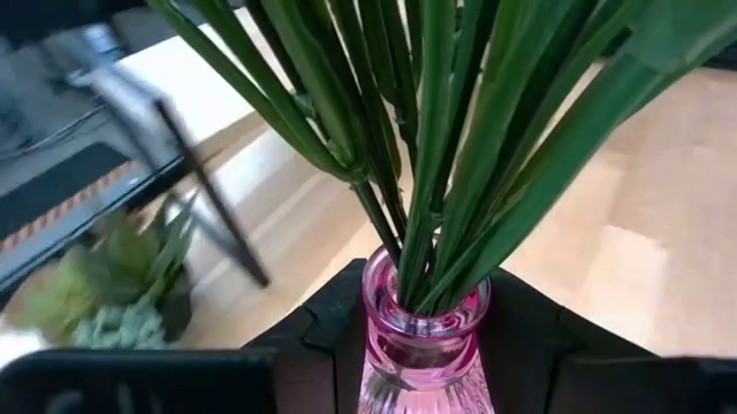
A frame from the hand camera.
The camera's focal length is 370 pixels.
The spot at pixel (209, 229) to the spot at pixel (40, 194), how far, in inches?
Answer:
94.3in
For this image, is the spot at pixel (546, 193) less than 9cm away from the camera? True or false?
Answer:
True
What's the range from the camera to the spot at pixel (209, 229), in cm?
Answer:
38.1cm
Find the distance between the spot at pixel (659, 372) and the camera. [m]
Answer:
0.038m
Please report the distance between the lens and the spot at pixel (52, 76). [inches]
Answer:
123.7in
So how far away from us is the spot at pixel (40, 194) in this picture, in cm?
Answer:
207.1cm
